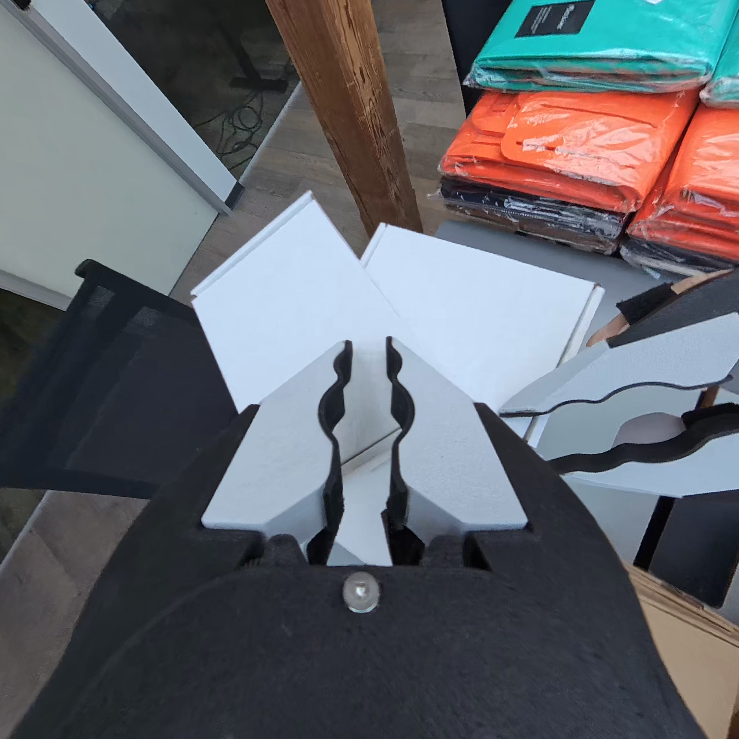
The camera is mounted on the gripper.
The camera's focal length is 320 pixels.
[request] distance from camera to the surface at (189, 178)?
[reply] 187.4 centimeters.
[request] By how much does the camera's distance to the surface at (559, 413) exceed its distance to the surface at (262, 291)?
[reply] 41.4 centimeters.
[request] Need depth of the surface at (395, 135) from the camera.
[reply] 108.6 centimeters.
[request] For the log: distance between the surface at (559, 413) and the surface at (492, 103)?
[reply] 61.0 centimeters.
